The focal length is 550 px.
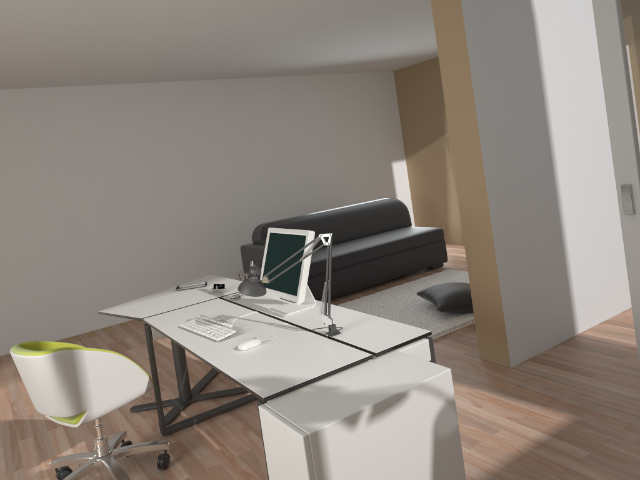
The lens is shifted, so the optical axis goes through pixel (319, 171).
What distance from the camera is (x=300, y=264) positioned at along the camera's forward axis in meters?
2.83

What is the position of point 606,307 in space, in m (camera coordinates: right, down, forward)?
(2.12, 1.01, 4.07)

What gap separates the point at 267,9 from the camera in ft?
13.3

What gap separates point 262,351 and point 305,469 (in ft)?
2.53

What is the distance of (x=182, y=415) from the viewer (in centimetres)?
347

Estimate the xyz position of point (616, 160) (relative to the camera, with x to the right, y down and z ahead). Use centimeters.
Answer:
(153, -6, 285)

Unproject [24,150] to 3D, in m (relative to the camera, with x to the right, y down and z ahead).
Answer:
(-3.03, -0.22, 5.64)

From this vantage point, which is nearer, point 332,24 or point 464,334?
point 464,334

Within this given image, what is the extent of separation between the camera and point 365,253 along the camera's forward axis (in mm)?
5827

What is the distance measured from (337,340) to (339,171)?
5360 mm

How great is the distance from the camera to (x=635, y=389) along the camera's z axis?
2.99 meters

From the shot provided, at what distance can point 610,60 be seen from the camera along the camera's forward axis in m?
2.80

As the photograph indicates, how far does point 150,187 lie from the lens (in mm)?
6295

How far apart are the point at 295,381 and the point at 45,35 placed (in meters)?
3.18

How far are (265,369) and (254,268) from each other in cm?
56

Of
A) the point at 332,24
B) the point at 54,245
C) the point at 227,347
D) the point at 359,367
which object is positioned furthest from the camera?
the point at 54,245

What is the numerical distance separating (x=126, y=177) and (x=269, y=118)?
1961 millimetres

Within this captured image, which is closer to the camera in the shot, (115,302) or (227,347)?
(227,347)

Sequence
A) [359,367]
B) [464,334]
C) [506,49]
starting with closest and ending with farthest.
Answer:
[359,367] → [506,49] → [464,334]

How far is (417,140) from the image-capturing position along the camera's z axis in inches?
319

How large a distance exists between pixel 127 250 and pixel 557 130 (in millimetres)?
4580

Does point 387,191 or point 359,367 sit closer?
point 359,367

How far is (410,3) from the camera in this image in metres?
4.48
